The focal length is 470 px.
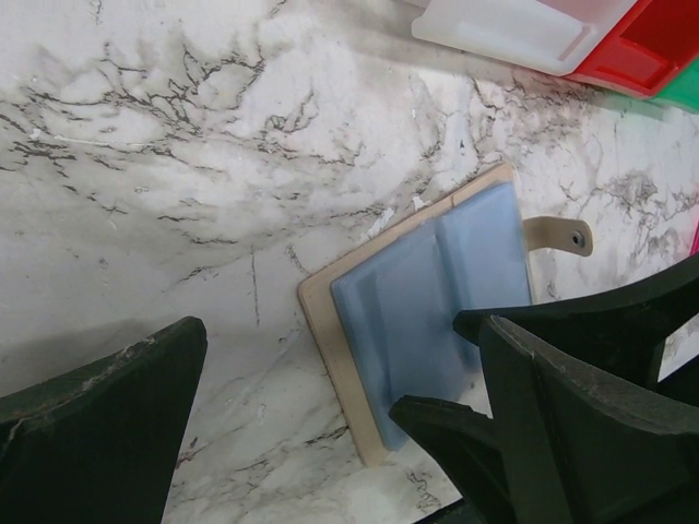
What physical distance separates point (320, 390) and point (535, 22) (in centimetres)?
19.6

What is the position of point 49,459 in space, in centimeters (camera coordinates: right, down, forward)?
(-4.7, 3.1, 7.5)

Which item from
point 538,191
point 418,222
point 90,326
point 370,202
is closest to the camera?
point 90,326

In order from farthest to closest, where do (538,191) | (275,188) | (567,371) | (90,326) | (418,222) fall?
(538,191) → (418,222) → (275,188) → (90,326) → (567,371)

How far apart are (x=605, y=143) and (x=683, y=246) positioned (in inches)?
8.70

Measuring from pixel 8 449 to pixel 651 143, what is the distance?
493 mm

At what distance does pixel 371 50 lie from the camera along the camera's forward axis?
0.213 m

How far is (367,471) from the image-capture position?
23.3 cm

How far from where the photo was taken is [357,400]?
0.736 feet

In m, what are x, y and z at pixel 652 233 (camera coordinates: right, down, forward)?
(0.289, -0.027, 0.436)

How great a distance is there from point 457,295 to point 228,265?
0.132 meters

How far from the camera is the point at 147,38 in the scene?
0.156 meters

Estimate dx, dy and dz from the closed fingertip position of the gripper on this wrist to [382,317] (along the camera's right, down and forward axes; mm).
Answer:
(18, 6, 79)

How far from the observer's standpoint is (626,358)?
0.657 ft

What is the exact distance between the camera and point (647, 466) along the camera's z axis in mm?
62

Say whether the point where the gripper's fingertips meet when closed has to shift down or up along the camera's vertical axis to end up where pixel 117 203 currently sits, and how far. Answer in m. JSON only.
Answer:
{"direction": "up", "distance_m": 0.039}

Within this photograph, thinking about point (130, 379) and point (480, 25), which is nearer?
point (130, 379)

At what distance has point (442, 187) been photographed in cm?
24.9

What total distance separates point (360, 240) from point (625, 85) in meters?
0.219

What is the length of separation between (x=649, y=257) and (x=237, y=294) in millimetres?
415

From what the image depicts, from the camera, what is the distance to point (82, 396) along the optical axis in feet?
0.277

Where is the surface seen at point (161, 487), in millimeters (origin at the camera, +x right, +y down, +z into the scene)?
(-46, 55, 116)

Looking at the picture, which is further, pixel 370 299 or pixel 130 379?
pixel 370 299

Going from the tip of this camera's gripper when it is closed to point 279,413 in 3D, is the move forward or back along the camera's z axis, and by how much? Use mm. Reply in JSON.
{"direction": "forward", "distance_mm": 49}

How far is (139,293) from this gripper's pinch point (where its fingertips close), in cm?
7.1

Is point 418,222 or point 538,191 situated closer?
point 418,222

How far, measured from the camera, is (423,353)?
9.72 inches
